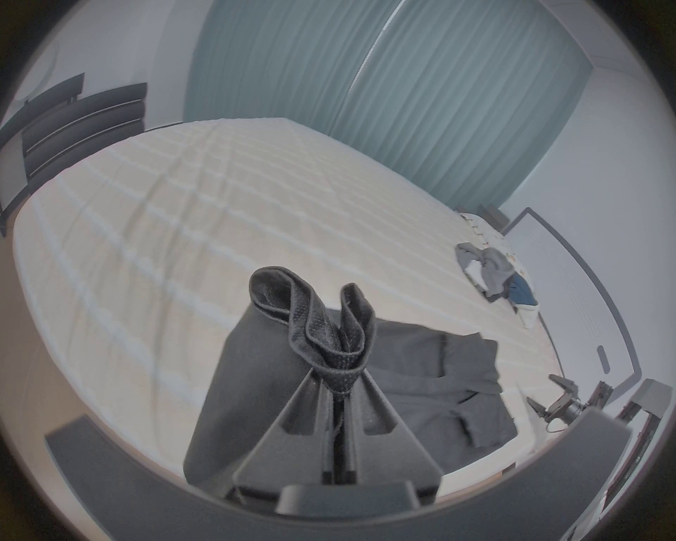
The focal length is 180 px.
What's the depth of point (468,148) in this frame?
Estimated at 1103 millimetres.
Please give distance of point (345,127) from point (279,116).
approx 573 millimetres
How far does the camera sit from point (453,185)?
About 1345 millimetres from the camera.
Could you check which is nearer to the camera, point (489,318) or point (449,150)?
Point (489,318).
